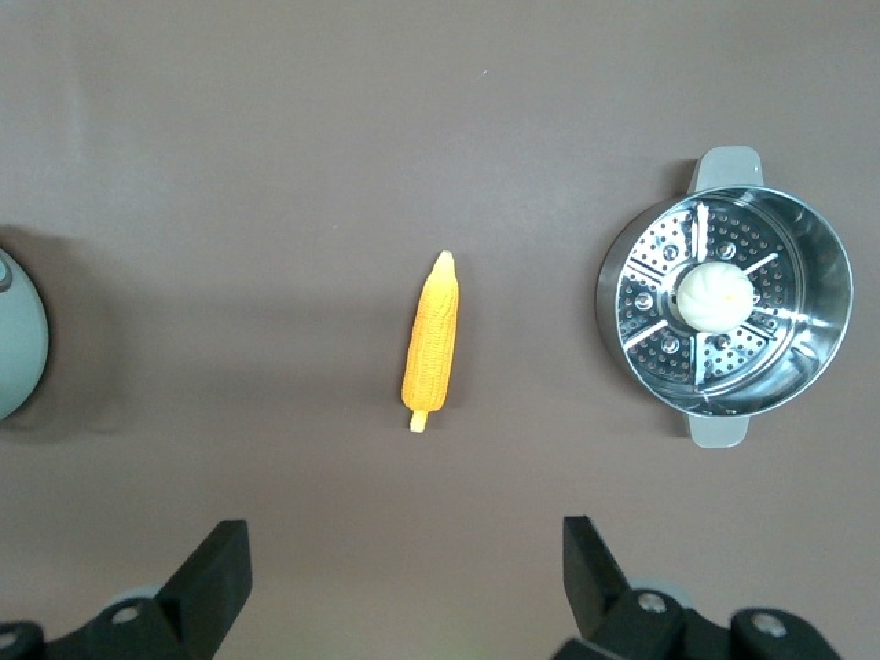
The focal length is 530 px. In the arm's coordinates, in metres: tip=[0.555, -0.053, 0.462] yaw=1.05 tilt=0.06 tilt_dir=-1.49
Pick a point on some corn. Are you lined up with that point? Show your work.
Corn: at (432, 344)
Spot straight below the gripper: (448, 330)
Offset right in the image ≈ -0.017 m
Offset up in the image ≈ -0.013 m
Image right, in the arm's axes = (cos(yaw), sin(yaw)) = (cos(1.05), sin(1.05)) = (0.498, 0.867)
Image up, in the arm's axes = (-sin(yaw), cos(yaw)) = (-0.867, 0.498)
Move = offset right × image right + offset up × image up = -0.017 × (0.498, 0.867) + (-0.013) × (-0.867, 0.498) = (0.003, -0.021) m
Target = tip + move = (0.555, -0.053) + (0.003, -0.021) = (0.558, -0.074) m
Length of the move = √(0.003² + (-0.021)²) = 0.021 m
Lined up (within 0.02 m)? 0.021 ≥ 0.02, so no
